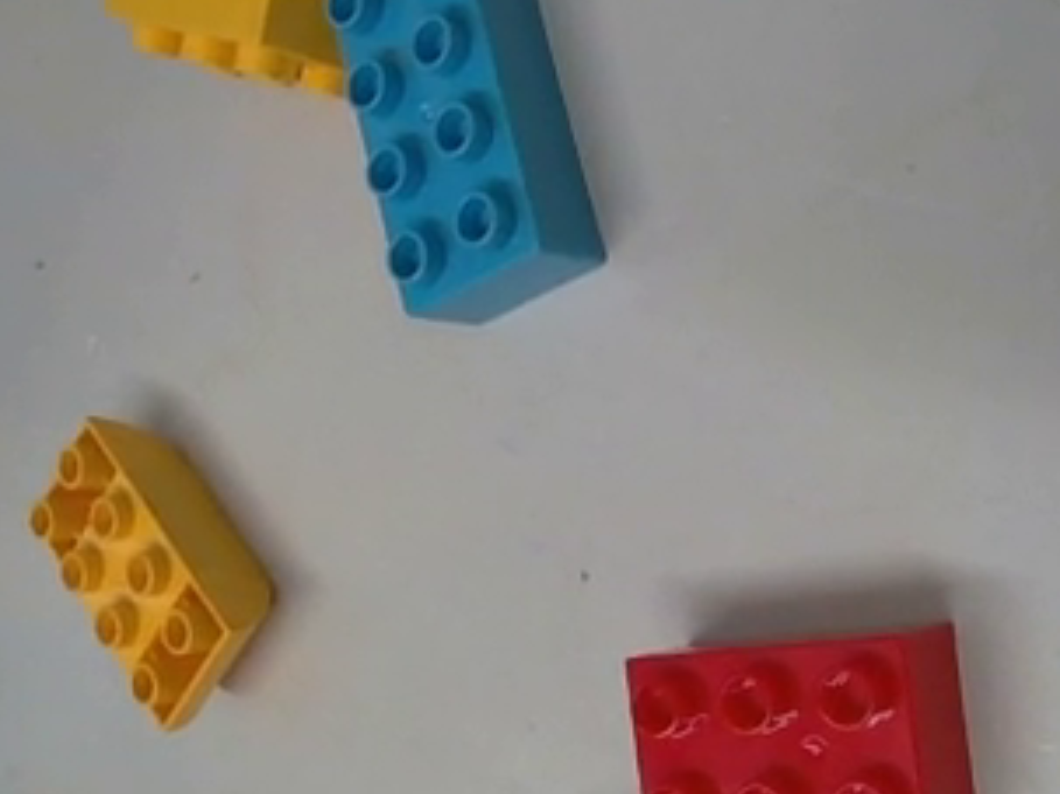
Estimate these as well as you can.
Operator: Determine whether the yellow oblong brick seen at (152,571) must move left or right to become horizontally centred in the image.
Robot: right
Operator: Compared with the yellow oblong brick seen at (152,571), is the red oblong brick seen at (802,739) on the right or the left in the picture?
Robot: right
Operator: Does the yellow oblong brick seen at (152,571) measure over 0.7 inches across? Answer yes or no.
Robot: Yes
Operator: To place the blue oblong brick seen at (463,117) at the red oblong brick seen at (802,739), which direction across the image would it travel, left or right?
Robot: right
Operator: To get to the red oblong brick seen at (802,739), does the blue oblong brick seen at (463,117) need to travel up or down in the frame?
Robot: down
Operator: If the robot picked up the blue oblong brick seen at (463,117), which way would it have to carry it in the image to reach the yellow oblong brick seen at (152,571), down or up?
Robot: down
